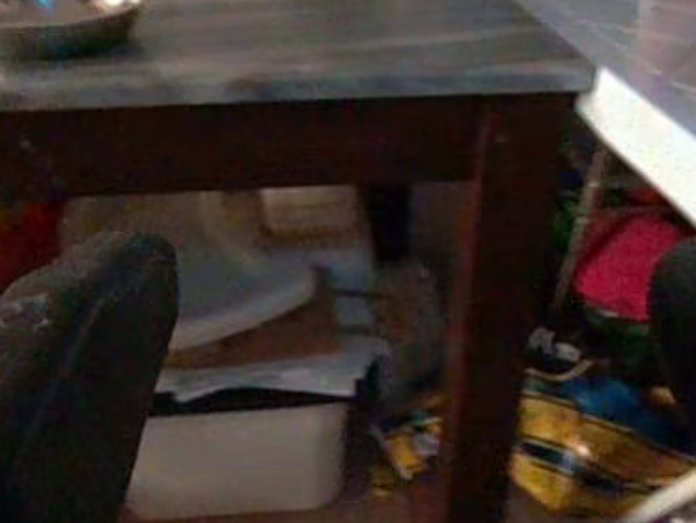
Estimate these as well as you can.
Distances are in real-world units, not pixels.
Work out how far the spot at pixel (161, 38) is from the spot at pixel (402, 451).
26 inches.

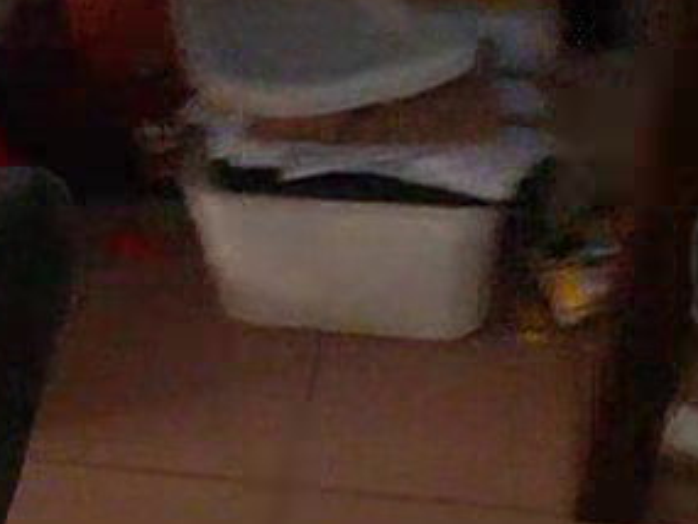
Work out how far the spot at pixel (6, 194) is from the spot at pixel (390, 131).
33 inches.

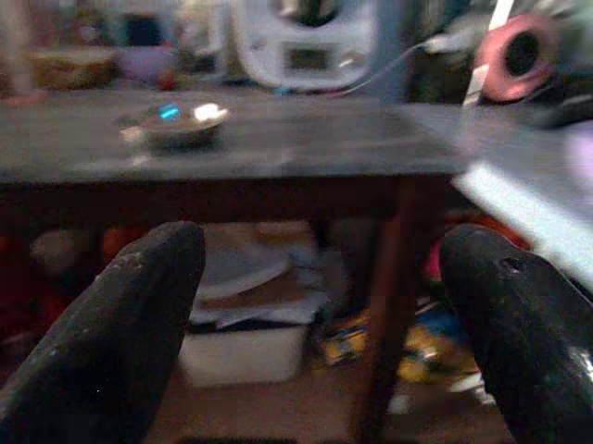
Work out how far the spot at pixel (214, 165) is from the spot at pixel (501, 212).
12 inches.

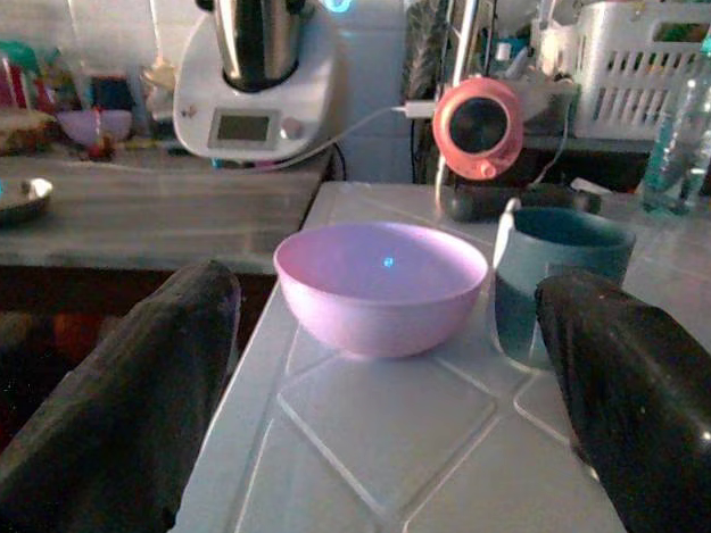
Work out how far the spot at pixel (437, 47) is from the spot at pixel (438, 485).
32 inches.

